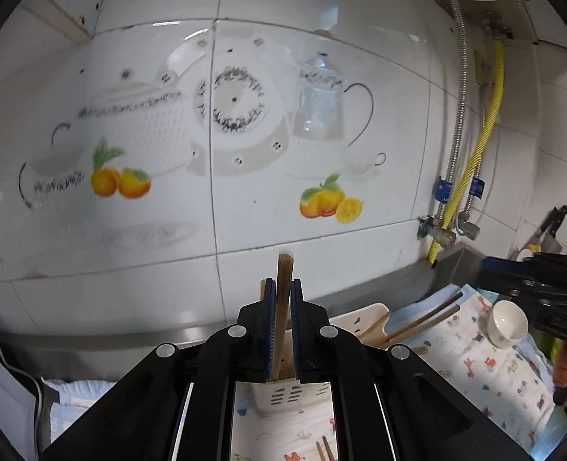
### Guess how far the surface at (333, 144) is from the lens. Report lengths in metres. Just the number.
0.253

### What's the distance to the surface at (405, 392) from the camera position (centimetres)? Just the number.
4.7

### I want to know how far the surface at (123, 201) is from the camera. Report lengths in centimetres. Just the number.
18.7

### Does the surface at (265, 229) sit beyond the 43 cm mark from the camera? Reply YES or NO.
NO.

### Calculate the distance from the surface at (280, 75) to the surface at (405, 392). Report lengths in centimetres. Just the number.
25.2

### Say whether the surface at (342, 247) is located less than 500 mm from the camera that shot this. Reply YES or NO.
YES.

